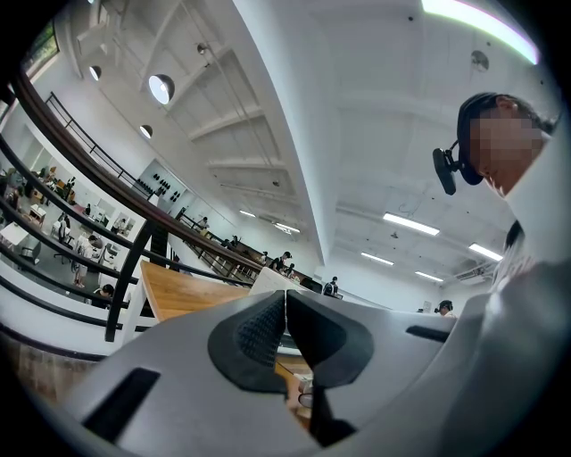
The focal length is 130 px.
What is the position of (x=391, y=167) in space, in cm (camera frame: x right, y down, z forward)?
(214.5, -116.1, 216.9)

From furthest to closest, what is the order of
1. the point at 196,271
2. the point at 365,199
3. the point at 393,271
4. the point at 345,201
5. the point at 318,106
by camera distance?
the point at 393,271, the point at 345,201, the point at 365,199, the point at 318,106, the point at 196,271

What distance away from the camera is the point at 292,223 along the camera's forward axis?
19.327 ft

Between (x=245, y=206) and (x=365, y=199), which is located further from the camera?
(x=245, y=206)

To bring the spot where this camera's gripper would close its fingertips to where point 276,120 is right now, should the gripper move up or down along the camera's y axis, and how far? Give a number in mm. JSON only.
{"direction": "up", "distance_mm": 980}

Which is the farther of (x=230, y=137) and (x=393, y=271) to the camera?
(x=393, y=271)

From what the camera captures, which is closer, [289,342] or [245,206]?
[289,342]

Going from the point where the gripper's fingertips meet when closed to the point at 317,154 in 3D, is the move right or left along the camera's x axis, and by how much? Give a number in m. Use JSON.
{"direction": "right", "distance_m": 0.449}

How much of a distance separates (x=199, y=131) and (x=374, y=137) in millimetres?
5152

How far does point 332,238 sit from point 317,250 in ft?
4.038

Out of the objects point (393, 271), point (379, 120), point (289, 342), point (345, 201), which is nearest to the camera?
point (289, 342)

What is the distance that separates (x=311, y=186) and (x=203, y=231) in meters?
3.813

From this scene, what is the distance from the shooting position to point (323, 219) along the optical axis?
2952 millimetres

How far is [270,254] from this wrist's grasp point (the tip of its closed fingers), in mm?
6034

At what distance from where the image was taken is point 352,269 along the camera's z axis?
5.007 metres

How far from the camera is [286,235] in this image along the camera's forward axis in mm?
6186

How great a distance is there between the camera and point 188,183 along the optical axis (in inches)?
191.70

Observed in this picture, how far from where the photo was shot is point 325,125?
166.6 cm

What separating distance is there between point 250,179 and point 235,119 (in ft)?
7.608

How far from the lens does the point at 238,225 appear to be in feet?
23.264

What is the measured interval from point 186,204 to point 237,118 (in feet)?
14.573

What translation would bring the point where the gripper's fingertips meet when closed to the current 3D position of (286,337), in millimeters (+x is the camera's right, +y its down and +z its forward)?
(2, 363, 304)

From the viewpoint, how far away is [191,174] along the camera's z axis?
484.4cm

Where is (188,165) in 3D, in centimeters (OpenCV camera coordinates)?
(-392.4, -245.9, 462.5)

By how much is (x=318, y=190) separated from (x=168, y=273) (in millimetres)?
2168

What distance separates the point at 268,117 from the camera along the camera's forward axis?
39.66 inches

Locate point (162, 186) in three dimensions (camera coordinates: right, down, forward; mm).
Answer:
(-5297, -1673, 4618)
